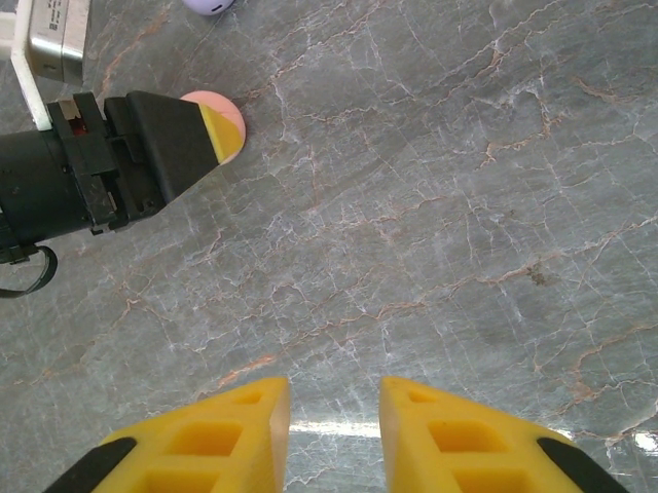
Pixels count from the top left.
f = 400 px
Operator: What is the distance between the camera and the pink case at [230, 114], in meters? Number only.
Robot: 0.258
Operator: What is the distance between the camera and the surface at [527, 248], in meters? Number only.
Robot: 0.219
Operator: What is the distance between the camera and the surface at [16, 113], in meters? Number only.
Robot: 0.366
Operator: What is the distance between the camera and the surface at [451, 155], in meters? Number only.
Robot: 0.232
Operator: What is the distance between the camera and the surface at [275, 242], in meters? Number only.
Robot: 0.275
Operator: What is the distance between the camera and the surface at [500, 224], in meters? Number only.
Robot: 0.224
